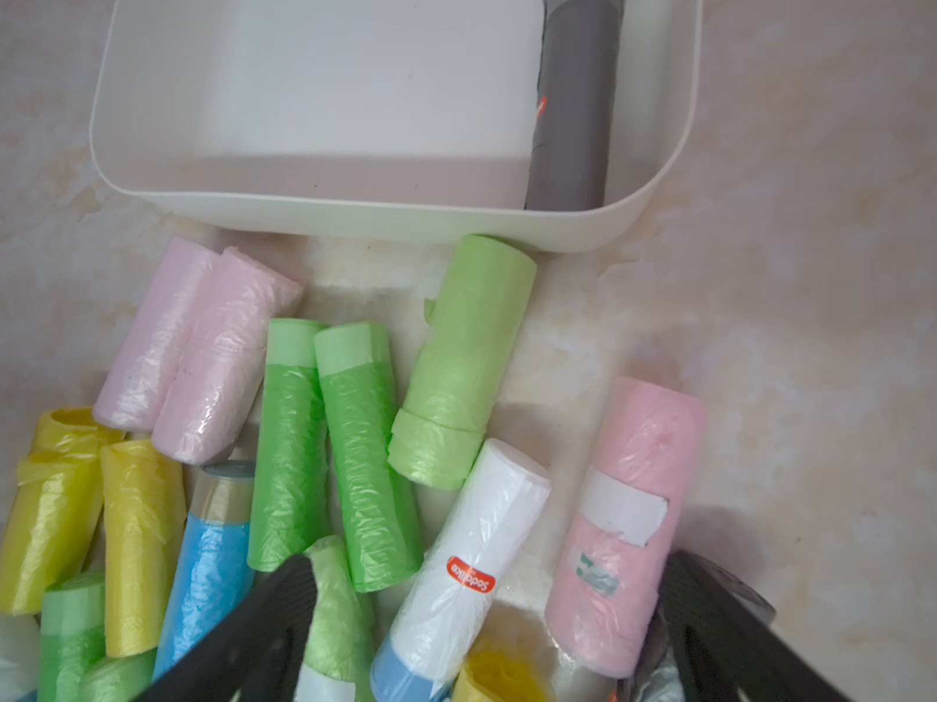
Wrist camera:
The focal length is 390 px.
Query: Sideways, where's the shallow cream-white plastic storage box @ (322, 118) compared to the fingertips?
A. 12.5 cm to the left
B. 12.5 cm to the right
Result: A.
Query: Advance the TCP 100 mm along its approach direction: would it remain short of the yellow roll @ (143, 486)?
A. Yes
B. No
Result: A.
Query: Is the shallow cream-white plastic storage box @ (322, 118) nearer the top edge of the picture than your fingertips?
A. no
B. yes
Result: B.
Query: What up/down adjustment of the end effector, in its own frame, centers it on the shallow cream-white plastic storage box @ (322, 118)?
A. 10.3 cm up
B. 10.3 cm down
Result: A.
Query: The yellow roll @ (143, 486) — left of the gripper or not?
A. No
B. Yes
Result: B.
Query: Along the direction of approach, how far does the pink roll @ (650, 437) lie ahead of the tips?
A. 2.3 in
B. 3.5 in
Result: B.
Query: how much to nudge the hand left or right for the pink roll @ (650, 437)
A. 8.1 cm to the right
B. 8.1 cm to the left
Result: A.
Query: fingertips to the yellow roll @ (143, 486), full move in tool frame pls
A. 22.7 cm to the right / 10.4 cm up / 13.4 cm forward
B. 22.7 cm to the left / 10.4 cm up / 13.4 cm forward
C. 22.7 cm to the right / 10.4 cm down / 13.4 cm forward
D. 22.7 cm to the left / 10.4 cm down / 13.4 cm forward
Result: D.
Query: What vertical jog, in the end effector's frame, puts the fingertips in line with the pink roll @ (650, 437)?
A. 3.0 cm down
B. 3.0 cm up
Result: A.
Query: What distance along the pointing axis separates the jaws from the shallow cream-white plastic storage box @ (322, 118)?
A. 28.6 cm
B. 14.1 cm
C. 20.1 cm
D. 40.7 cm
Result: A.
